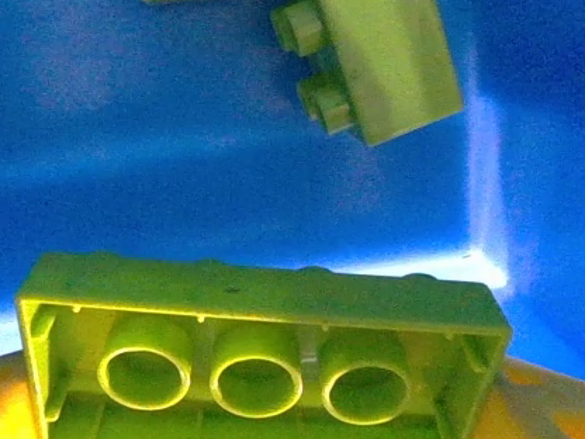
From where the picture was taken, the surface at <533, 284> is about 5in away.
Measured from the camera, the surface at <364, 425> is 4in away.
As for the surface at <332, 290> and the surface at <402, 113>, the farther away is the surface at <402, 113>.
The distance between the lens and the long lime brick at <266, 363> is 3in.
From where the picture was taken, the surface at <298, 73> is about 5in away.
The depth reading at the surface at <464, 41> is 5in.
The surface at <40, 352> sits 3in from the camera.
